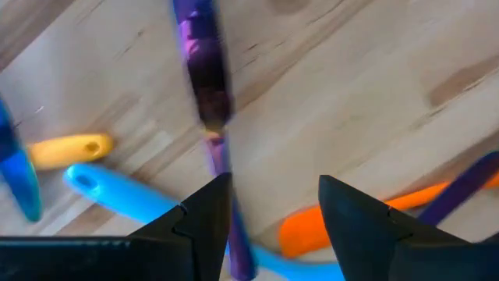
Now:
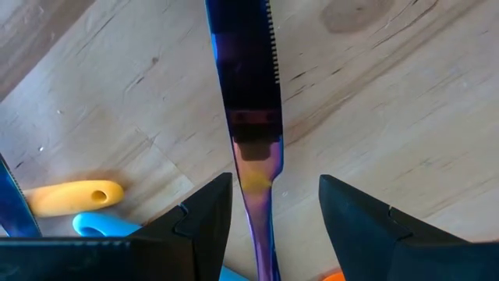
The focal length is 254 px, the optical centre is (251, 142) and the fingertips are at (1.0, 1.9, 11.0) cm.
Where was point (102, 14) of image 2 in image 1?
out of view
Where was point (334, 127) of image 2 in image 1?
[282, 88]
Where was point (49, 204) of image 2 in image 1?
[47, 155]
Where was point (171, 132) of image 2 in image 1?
[152, 94]
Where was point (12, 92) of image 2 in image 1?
[18, 56]
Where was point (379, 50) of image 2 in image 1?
[311, 27]
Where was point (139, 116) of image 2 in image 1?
[126, 80]
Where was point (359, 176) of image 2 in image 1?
[305, 128]
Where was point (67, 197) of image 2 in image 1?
[63, 149]
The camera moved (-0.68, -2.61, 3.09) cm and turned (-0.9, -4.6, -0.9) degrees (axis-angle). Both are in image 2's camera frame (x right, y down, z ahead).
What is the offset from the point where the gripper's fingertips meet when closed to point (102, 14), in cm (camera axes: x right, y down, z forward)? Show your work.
In image 1: out of view, so can't triangulate
Depth ≈ 9.5 cm
Right of the camera ≈ -5.7 cm
Down from the camera ≈ -4.9 cm
From the fingertips = (right, down, depth) - fingertips = (-5.7, -4.9, 9.5) - (1.0, 1.9, 11.0) = (-6.7, -6.8, -1.5) cm
Between the fingers? no
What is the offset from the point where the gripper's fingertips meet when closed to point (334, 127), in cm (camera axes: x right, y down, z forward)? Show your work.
In image 1: (282, 88)
Lens distortion: small
With the camera's turn undone = (282, 88) rotated by (0.9, 4.6, 0.9) degrees = (304, 84)
Shift in y = 84 - 127 = -43 px
Pixels from centre = 84 - 142 = -58 px
Depth = (focal length × move down - pixels from centre × move ahead) / shift = (254 × (-2.61) - (-58) × 3.09) / (-43) = (-662.94 - (-179.22)) / (-43) = -483.72 / (-43) = 11.2 cm
Right of the camera = (x - centre x) × depth / focal length = (334 - 251) × 11.2 / 254 = 3.7 cm
Down from the camera = (y - centre y) × depth / focal length = (127 - 142) × 11.2 / 254 = -0.7 cm
From the fingertips = (right, down, depth) - fingertips = (3.7, -0.7, 11.2) - (1.0, 1.9, 11.0) = (2.7, -2.6, 0.2) cm
Between the fingers? no
